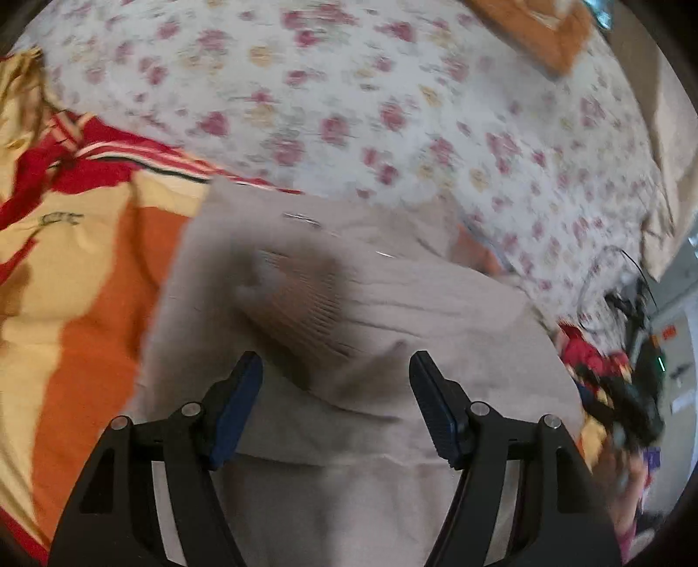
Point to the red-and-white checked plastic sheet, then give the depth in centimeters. No red-and-white checked plastic sheet visible
Say the depth of the floral bedsheet at [349, 109]. 20.6 centimeters
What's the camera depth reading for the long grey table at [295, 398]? No long grey table in view
